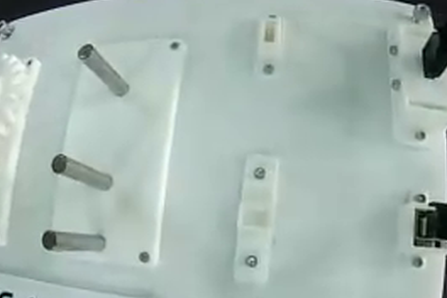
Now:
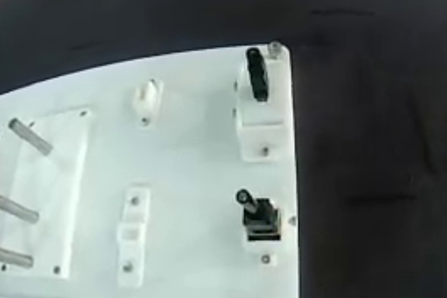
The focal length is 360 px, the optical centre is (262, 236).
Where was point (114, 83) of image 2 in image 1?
[215, 12]
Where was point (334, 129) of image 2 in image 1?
out of view
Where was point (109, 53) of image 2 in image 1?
out of view
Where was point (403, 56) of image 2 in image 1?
out of view
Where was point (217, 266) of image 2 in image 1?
[363, 266]
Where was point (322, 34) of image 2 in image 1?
out of view
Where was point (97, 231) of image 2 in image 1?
[202, 207]
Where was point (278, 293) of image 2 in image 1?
out of view
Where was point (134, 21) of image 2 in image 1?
out of view
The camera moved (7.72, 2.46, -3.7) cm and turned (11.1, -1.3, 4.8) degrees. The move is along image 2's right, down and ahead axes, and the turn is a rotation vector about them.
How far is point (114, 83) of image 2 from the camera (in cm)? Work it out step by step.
Match in image 1: (215, 12)
Lens distortion: too large to triangulate
Depth ≈ 23.1 cm
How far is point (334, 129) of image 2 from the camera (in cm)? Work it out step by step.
Match in image 1: out of view, so can't triangulate
Depth ≈ 21.4 cm
